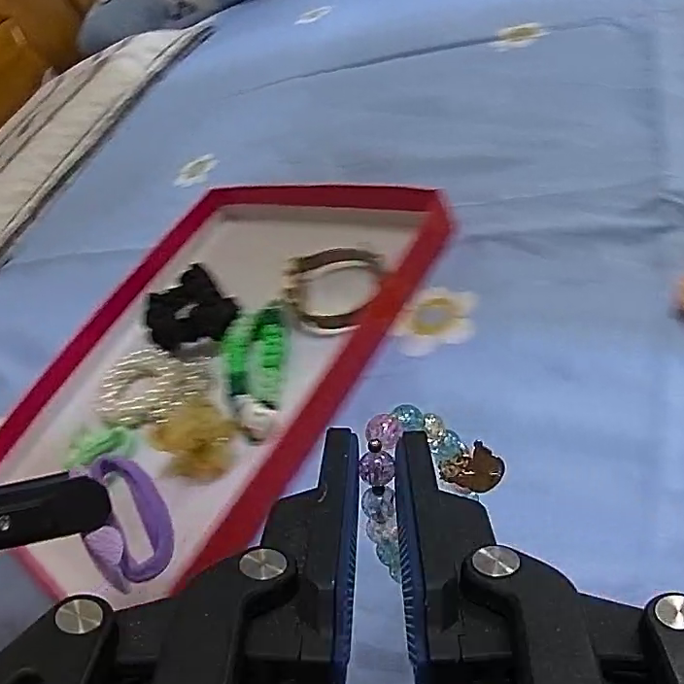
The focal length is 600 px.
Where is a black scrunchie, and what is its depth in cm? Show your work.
Position in the image: (202, 306)
Opposite edges: (152, 340), (221, 292)
Apparent size = √((221 − 152)² + (340 − 292)²) = 84 px
Actual size ≈ 5.3 cm
Distance = focal length × actual size / apparent size = 600 × 5.3 / 84 = 37.9 cm
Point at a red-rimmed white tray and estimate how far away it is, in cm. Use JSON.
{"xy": [240, 232], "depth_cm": 43.5}
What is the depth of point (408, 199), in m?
0.349
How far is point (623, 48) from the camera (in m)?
0.395
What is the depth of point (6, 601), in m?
0.258
